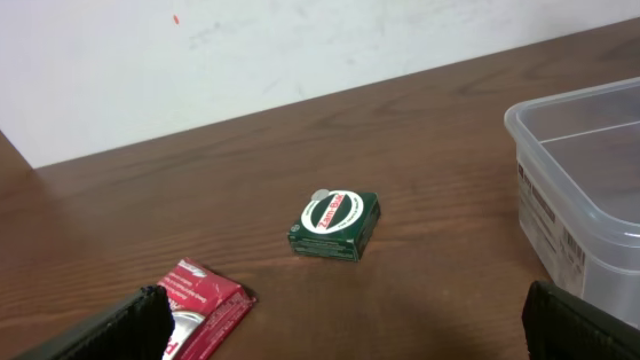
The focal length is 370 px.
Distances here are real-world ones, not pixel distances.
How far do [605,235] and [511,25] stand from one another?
48.5 cm

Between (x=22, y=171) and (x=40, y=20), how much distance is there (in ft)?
0.908

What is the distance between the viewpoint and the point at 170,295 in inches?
11.25

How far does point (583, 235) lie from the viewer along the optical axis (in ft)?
0.572

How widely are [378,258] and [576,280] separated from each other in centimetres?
14.3

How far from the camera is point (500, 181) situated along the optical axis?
340 millimetres

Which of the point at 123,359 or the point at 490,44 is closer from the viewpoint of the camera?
the point at 123,359

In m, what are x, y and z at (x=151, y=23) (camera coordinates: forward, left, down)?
(0.546, 0.245, -0.229)

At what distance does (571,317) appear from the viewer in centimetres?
7.3

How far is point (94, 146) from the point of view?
0.664 m

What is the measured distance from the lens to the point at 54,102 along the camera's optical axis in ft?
2.026

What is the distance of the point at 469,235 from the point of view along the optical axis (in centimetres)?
30.1

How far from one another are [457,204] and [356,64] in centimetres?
32.6

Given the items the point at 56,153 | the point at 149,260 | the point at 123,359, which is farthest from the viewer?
the point at 56,153

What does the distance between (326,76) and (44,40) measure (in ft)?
1.391

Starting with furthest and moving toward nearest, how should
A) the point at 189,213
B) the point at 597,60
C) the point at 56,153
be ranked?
the point at 56,153, the point at 597,60, the point at 189,213

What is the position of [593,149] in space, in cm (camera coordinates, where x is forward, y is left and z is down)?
(26.7, -20.6, -2.3)

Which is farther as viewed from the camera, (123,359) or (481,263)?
(481,263)

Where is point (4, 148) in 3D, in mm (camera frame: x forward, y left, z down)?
(648, 533, -54)

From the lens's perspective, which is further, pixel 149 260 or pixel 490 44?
pixel 490 44

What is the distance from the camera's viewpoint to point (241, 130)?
1.923ft

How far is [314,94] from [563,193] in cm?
46.7

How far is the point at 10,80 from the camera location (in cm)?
59.6
